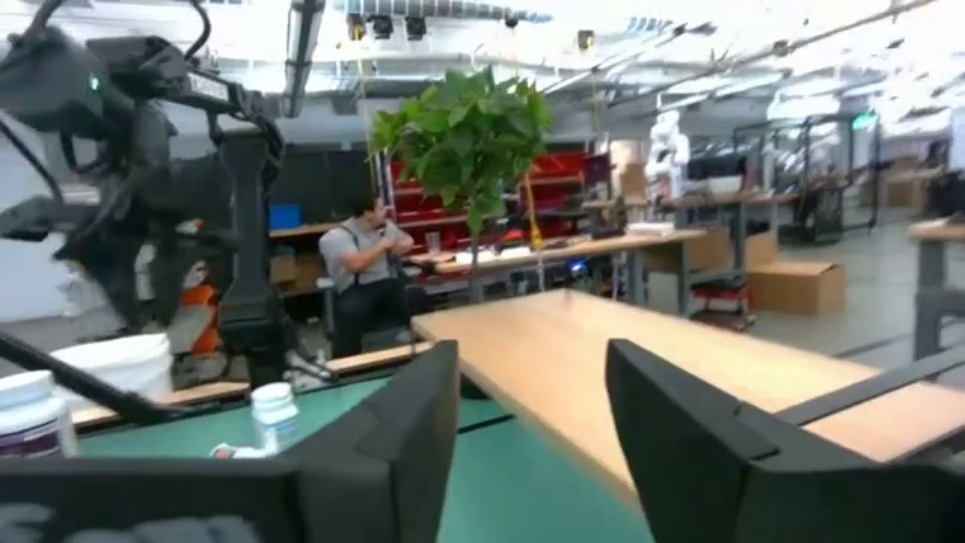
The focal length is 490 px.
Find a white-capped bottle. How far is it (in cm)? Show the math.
Position in the image: (273, 397)
Opposite edges: (253, 421), (298, 414)
Span in pixels = sqrt((298 - 253)^2 + (421 - 414)^2) = 46 px
Physical span: about 4.5 cm
Depth = focal length * physical span / span in pixels = 490 * 4.5 / 46 = 47.9 cm
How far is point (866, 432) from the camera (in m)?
0.228
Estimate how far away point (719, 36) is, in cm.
453.8
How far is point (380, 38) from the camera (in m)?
3.970
